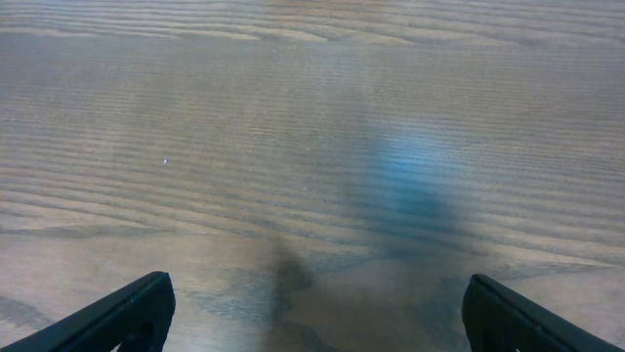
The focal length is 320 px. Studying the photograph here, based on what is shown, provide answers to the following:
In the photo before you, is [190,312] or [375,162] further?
[375,162]

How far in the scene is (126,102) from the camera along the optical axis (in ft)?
0.84

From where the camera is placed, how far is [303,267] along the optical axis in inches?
7.21

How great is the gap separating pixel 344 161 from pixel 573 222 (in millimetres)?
141

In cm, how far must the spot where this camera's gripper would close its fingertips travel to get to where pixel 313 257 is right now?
9.1

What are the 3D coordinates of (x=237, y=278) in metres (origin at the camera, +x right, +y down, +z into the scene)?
(-0.044, 0.059, 0.183)

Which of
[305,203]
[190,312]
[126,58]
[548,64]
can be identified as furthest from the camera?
[126,58]

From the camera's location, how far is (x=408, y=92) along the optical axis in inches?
9.53

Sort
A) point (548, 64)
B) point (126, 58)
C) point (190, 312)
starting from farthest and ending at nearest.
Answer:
point (126, 58) > point (548, 64) > point (190, 312)

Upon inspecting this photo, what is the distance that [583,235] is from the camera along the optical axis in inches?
7.13

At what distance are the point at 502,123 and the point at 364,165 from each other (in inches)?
4.09

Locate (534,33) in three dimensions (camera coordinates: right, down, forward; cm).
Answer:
(18.6, -12.0, 26.5)

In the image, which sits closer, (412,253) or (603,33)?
(412,253)

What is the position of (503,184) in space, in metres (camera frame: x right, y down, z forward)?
(0.120, 0.005, 0.200)

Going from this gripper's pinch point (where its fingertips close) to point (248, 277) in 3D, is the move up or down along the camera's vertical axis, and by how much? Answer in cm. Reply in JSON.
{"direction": "down", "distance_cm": 2.4}

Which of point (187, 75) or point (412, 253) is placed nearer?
point (412, 253)

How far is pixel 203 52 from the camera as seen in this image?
0.28 meters

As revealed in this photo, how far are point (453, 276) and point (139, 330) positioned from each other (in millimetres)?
155

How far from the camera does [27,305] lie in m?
0.18

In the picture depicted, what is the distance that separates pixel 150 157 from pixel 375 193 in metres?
0.16

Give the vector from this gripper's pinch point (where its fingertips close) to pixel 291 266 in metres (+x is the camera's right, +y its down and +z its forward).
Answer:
(-0.013, 0.018, 0.089)

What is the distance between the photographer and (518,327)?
0.07 m

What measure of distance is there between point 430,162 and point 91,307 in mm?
193

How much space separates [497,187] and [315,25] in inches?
8.02

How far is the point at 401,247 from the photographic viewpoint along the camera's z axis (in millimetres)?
185

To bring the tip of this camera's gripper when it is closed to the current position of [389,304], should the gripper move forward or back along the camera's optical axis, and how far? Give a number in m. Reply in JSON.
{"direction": "forward", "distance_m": 0.075}

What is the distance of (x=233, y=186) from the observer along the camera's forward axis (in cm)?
21.2
